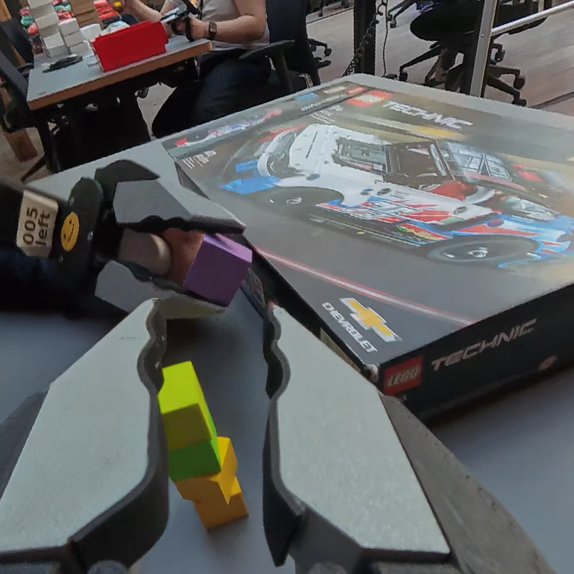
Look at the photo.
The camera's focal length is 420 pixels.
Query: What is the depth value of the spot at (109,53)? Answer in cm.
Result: Looks like 170.1 cm.
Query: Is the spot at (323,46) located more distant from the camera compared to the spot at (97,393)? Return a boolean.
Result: True
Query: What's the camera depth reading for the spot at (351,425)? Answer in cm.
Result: 8.6 cm or so.
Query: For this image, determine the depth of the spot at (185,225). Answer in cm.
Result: 21.5 cm or so.
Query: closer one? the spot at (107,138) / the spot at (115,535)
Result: The spot at (115,535) is the nearer one.
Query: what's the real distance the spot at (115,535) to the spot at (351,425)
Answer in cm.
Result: Just about 5.0 cm.
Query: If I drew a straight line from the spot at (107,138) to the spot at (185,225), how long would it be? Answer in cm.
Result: About 203.7 cm apart.
